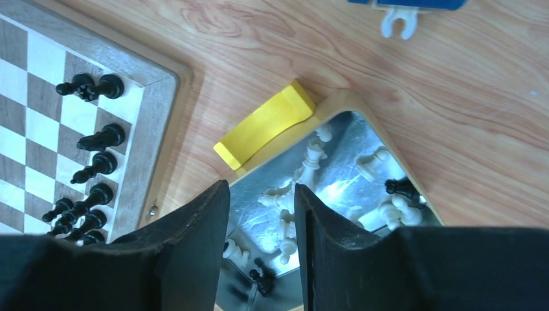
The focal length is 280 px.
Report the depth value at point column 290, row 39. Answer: 190 mm
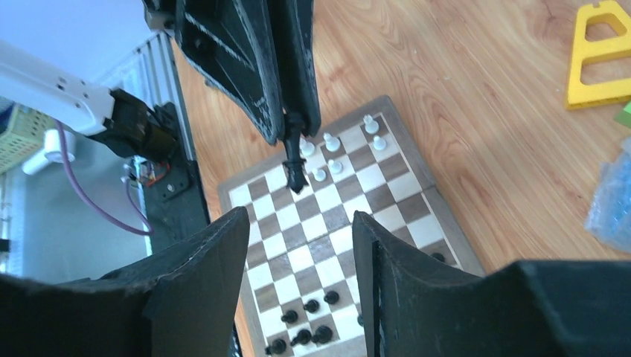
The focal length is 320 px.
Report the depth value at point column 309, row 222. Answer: 420 mm
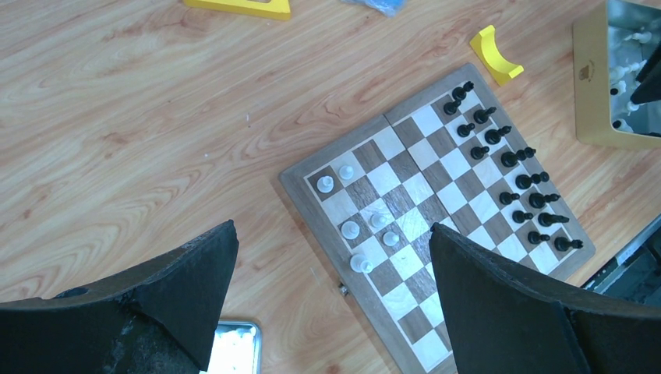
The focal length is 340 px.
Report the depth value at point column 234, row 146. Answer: 389 mm
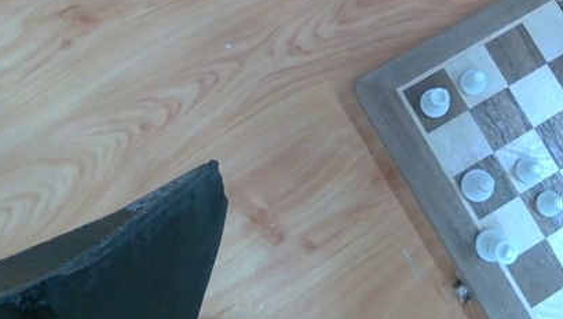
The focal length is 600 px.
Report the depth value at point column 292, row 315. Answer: 385 mm
